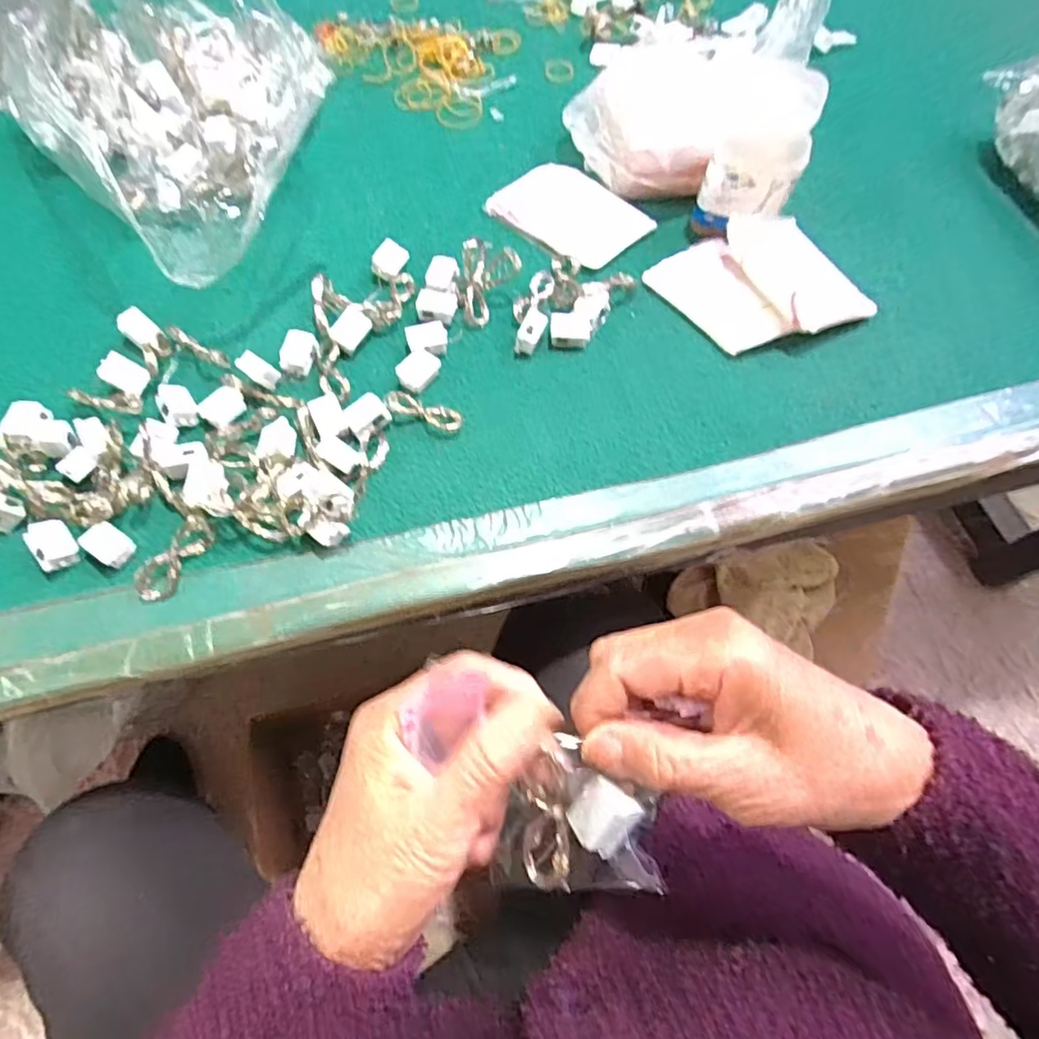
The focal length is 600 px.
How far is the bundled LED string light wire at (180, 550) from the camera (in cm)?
35.7
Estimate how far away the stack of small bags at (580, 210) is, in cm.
48.5
